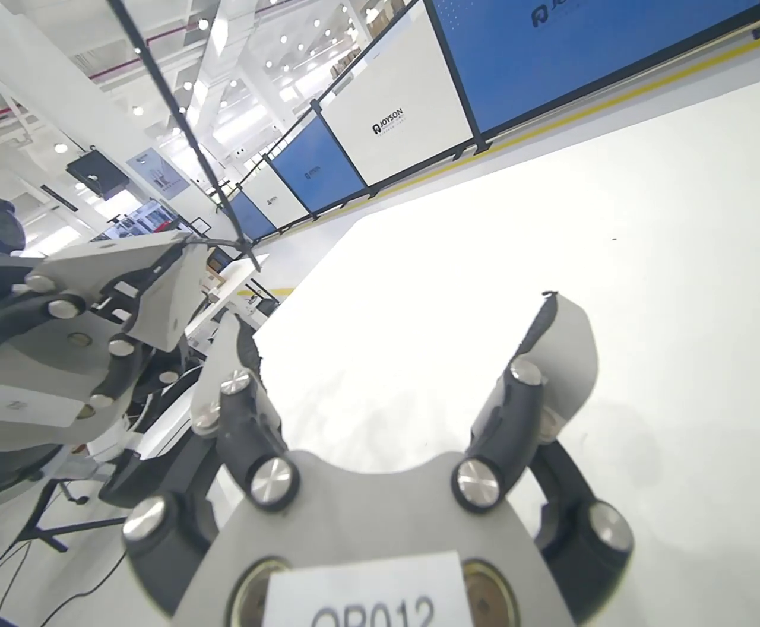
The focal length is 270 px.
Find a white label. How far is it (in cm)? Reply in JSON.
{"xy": [420, 591], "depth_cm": 4.2}
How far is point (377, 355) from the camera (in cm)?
30.6
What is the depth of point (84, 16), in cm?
314.7
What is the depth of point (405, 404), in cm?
24.0
